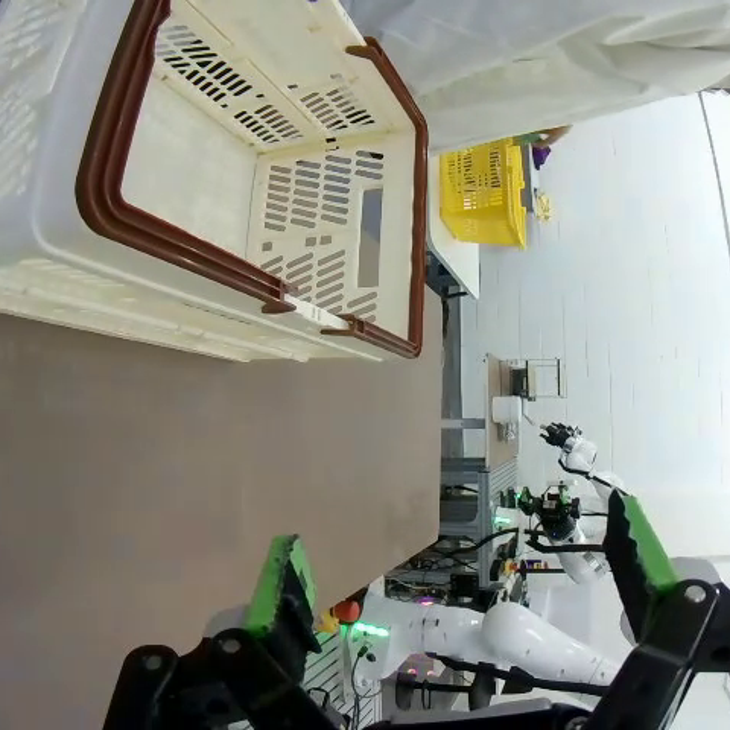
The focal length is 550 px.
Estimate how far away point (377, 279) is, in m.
0.53
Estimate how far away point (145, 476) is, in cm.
42.6
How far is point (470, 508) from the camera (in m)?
3.00
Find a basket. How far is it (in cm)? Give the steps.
Location: (482, 178)
Edges: (441, 193), (520, 193)
Span in pixels = 520 − 441 = 79 px
True span ≈ 21.1 cm
Distance from the camera = focal length × true span ÷ span in pixels = 550 × 21.1 ÷ 79 = 146.9 cm
